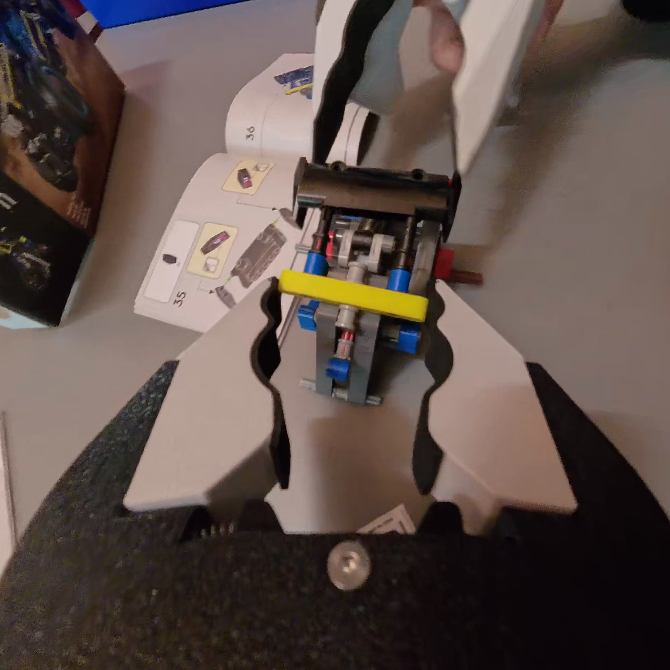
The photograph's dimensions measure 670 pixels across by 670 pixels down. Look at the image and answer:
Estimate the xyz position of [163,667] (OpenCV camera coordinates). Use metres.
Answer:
(-0.020, 0.038, 0.044)

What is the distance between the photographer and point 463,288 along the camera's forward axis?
0.605 ft

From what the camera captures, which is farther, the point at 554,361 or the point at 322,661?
the point at 554,361

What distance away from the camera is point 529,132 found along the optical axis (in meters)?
0.214

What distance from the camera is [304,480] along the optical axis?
6.55 inches

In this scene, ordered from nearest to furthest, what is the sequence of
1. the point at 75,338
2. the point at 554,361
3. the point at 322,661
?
the point at 322,661 → the point at 554,361 → the point at 75,338

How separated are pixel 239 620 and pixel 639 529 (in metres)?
0.062

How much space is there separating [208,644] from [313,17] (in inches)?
17.31

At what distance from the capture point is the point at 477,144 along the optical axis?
0.398 ft

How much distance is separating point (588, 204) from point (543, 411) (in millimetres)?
169

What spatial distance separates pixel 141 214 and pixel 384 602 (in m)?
0.291

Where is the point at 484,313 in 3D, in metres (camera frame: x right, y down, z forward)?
(0.077, -0.011, 0.176)

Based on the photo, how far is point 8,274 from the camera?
0.208m

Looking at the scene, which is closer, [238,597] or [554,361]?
[238,597]

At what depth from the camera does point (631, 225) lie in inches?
6.89

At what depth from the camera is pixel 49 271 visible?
231 mm

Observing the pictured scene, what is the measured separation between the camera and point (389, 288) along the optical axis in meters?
0.128

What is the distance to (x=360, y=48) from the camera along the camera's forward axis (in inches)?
6.29

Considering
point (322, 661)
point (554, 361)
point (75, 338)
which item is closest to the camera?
point (322, 661)

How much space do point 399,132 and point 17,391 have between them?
0.960 ft

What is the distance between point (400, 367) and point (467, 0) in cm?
17.5

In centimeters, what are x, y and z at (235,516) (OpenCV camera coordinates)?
(-1.8, 3.4, 7.0)

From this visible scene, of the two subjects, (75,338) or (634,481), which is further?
(75,338)
